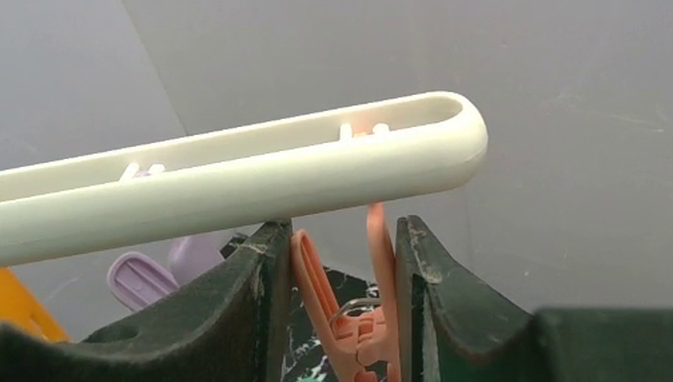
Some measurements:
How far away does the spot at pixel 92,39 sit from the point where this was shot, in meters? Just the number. 0.666
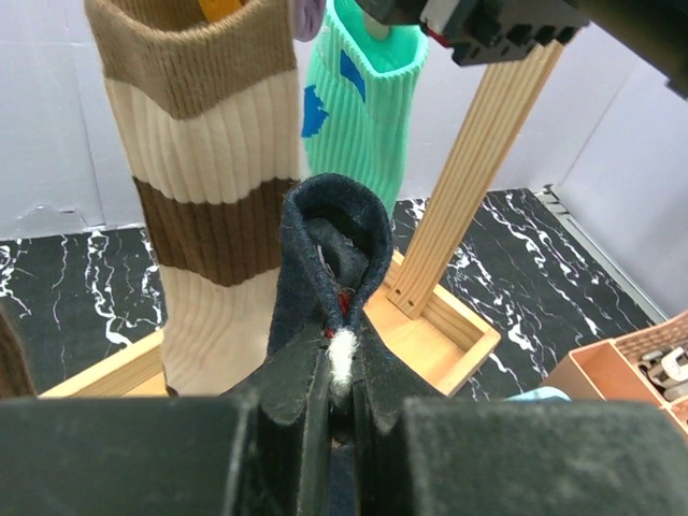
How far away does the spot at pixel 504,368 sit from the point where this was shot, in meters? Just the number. 0.566
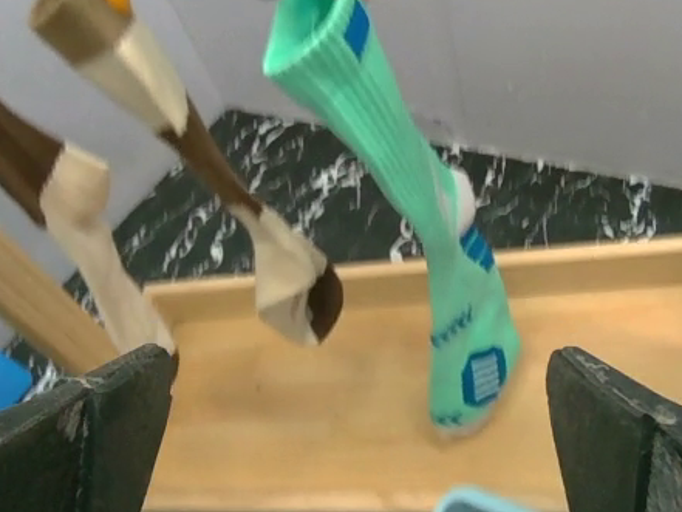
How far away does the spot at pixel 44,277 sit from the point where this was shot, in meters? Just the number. 0.536
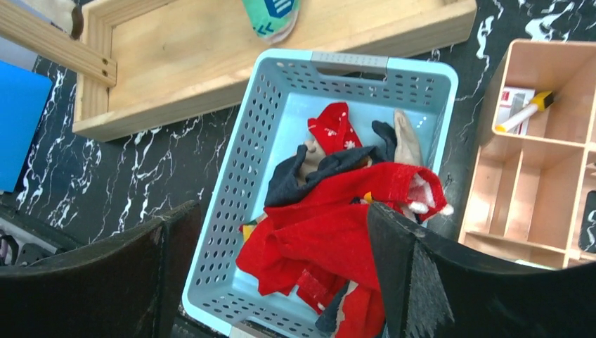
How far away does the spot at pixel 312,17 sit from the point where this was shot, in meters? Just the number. 0.422
